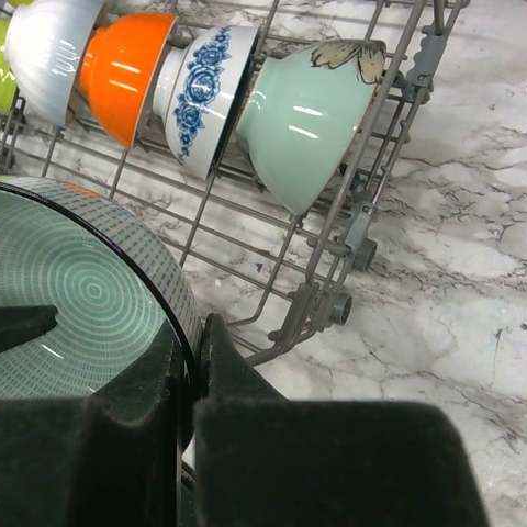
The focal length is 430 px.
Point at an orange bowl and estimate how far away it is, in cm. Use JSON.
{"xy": [124, 49], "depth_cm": 32.7}
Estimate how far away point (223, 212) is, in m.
0.42
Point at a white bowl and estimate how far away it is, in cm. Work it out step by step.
Location: (200, 77)
Edge pixels: (180, 160), (217, 27)
Size in pixels = sqrt((217 - 180)**2 + (160 - 27)**2) = 138 px
True size ~ 9.3 cm
Depth = focal length * true size / size in pixels = 430 * 9.3 / 138 = 29.0 cm
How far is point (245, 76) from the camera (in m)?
0.28
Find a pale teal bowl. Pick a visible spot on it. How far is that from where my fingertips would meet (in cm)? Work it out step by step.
Where the fingertips would meet: pixel (200, 323), depth ~ 14.9 cm
Pale teal bowl: pixel (310, 98), depth ~ 24.4 cm
Ahead = object depth - fingertip depth = 24.4 - 14.9 = 9.5 cm
Right of the fingertips ~ 5.8 cm
Down from the fingertips ~ -11.5 cm
Straight-line distance = sqrt(ahead**2 + right**2 + down**2) = sqrt(9.5**2 + 5.8**2 + (-11.5)**2) = 16.0 cm
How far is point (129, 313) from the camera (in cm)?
16.6
